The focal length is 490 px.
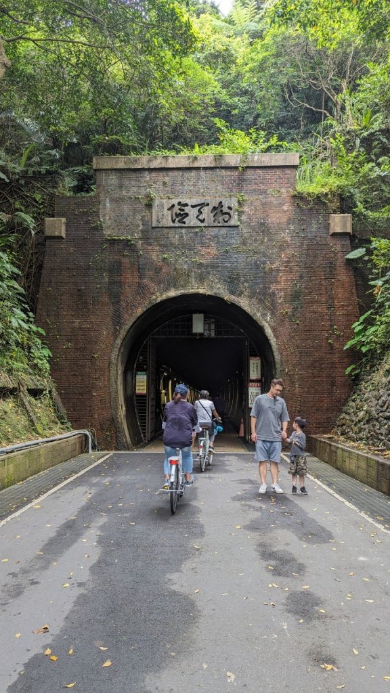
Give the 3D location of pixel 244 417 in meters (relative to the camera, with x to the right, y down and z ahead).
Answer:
(1.79, 2.55, 17.55)

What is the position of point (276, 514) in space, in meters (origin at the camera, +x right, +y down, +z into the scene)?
(1.03, 2.12, 6.14)

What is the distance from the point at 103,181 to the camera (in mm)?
13641

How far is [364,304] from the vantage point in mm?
13164

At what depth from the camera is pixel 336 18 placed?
1159cm

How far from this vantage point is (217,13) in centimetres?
3095

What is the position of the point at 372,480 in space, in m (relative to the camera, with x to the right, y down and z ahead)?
(2.87, 2.16, 7.88)

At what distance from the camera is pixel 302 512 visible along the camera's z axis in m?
6.27

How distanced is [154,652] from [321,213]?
40.2 feet

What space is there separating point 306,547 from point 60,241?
10988 millimetres

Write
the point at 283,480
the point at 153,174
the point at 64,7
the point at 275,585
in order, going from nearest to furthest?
the point at 275,585
the point at 283,480
the point at 64,7
the point at 153,174

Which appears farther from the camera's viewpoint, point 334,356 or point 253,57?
point 253,57

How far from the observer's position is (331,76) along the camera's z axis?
63.4ft

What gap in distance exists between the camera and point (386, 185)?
13.8 metres

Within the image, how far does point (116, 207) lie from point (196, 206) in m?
2.22

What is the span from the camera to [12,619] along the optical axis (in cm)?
337

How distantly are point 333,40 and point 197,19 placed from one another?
14.9 m

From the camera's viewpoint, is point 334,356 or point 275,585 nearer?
point 275,585

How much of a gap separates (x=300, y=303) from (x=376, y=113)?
7.60 metres

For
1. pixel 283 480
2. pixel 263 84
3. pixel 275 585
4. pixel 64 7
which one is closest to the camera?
pixel 275 585

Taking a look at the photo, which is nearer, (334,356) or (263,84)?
(334,356)

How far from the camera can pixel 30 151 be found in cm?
1578

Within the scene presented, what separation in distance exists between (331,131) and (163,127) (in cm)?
629
